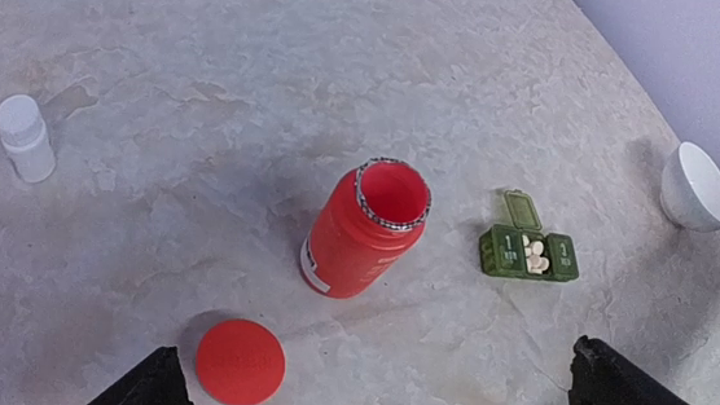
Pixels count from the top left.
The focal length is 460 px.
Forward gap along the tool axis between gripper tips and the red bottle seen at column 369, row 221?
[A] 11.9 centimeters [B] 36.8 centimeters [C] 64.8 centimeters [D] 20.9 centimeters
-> A
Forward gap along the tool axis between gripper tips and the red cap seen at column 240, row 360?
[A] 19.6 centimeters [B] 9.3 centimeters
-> B
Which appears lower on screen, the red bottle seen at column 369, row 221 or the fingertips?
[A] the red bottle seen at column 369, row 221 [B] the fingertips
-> B
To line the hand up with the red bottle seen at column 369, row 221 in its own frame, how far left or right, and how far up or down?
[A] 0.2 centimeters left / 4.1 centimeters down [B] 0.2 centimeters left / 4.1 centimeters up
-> A
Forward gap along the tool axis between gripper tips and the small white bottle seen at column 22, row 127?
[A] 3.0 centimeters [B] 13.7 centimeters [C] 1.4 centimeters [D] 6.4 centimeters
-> B
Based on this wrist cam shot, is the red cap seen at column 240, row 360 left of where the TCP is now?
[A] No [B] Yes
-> B
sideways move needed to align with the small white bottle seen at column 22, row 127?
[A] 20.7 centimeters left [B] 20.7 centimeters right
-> A
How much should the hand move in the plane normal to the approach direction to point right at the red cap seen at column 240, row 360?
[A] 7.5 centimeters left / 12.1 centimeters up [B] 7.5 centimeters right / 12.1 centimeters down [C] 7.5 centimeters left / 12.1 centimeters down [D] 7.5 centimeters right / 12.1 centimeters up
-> C
